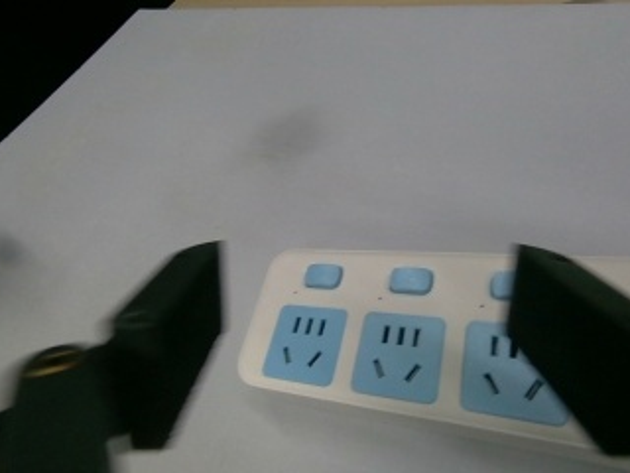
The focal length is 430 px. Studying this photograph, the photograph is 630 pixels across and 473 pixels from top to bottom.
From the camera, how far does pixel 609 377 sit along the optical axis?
6.8cm

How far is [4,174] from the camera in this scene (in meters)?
0.48

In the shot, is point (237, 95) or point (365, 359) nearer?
point (365, 359)

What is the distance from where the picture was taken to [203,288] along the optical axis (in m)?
0.09

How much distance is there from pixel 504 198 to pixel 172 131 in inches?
11.50

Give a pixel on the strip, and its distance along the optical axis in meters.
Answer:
(457, 341), 0.162 meters

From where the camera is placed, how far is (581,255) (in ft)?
0.62

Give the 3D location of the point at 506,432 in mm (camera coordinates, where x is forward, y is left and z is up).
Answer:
(141, -64, -66)

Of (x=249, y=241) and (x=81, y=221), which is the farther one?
(x=81, y=221)

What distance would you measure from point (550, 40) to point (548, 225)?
139mm

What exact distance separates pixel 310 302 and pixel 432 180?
10.4 cm

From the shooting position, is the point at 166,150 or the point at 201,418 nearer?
the point at 201,418

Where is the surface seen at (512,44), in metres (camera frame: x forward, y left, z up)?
(0.276, -0.129, 0.126)

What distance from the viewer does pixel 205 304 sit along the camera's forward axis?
0.09 meters

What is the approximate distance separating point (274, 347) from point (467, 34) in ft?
0.83

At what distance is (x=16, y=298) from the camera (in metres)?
0.34

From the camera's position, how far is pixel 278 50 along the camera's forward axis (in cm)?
38.9

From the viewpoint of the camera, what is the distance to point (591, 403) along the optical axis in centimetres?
7.2
